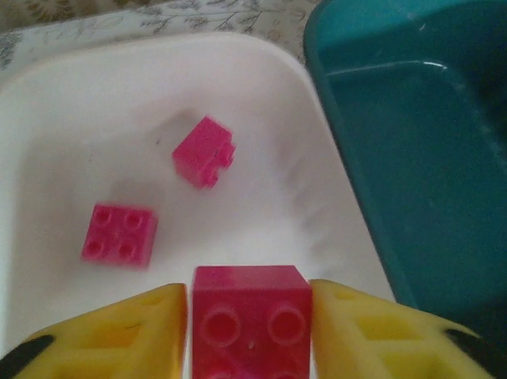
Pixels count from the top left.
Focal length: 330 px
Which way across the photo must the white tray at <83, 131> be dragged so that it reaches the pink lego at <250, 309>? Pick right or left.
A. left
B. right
B
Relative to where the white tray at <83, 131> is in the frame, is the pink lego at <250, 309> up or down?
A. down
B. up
A
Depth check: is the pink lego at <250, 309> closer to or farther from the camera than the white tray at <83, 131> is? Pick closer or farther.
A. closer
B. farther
A
